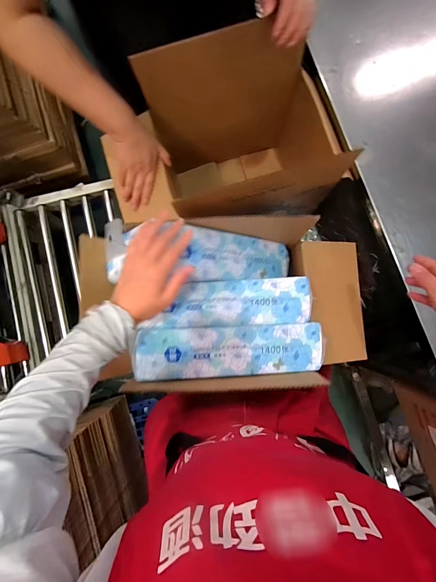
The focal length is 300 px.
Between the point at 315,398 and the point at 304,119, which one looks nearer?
the point at 315,398

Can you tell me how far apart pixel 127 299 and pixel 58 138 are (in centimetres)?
107.4

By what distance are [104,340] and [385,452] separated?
149.4cm

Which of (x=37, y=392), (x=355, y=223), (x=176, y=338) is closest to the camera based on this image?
(x=37, y=392)

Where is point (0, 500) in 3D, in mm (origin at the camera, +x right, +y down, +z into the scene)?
(-181, 175, 248)

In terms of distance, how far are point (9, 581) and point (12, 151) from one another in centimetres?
122.4

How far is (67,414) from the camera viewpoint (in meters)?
0.34

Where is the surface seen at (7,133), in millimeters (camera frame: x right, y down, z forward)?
(-704, -525, 992)

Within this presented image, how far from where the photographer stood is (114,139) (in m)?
0.58

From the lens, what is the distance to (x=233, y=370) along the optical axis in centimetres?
53.7

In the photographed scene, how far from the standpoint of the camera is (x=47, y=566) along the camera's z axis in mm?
222

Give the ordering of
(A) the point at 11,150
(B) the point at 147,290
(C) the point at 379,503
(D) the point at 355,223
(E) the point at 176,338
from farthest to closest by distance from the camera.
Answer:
(A) the point at 11,150 → (D) the point at 355,223 → (E) the point at 176,338 → (B) the point at 147,290 → (C) the point at 379,503

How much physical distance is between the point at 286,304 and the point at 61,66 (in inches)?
22.11

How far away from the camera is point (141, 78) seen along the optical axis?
582 millimetres

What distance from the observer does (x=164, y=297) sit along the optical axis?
413mm

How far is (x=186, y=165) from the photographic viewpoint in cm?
98.2

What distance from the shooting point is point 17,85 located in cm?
100.1

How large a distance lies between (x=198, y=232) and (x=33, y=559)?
16.69 inches

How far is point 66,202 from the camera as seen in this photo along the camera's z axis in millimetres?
1031

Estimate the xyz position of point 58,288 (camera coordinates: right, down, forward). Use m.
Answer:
(-0.539, -0.007, 1.002)

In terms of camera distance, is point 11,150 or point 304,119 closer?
point 304,119

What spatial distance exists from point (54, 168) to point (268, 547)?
4.814 feet

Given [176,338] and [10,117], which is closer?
[176,338]
